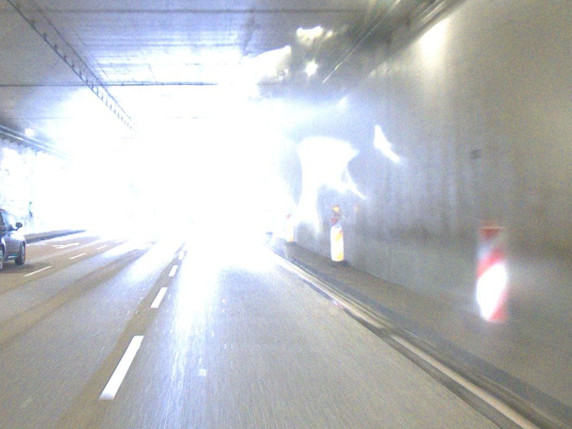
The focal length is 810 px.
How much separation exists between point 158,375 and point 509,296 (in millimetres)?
4375

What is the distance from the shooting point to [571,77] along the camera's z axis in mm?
8171

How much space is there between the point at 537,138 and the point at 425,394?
144 inches

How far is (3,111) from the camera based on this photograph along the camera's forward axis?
2995 centimetres

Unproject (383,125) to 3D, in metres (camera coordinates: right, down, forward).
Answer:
(1.98, -1.73, 16.63)

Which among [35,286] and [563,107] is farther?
[35,286]

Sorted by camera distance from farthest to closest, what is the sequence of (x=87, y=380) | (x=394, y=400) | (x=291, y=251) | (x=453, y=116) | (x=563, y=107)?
(x=291, y=251), (x=453, y=116), (x=563, y=107), (x=87, y=380), (x=394, y=400)

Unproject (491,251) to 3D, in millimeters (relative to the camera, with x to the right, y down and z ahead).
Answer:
(2356, 402, 9505)

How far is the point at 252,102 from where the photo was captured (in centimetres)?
3044

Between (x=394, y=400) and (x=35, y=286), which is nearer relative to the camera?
(x=394, y=400)

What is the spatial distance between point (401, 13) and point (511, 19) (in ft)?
15.6

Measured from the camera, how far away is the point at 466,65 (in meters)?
11.4

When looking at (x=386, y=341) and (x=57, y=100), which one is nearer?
(x=386, y=341)

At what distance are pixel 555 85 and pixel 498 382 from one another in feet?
9.93

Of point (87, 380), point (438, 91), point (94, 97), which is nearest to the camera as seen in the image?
point (87, 380)

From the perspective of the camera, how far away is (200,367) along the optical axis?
7638mm

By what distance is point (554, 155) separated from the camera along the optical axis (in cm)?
867

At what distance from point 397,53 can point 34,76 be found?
11.8 meters

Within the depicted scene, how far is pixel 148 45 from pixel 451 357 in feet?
41.9

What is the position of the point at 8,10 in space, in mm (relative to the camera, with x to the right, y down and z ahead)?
(-5307, -3724, 15101)

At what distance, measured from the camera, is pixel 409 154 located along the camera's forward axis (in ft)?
47.7

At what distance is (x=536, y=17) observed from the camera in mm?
8997

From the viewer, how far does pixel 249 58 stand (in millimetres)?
21204
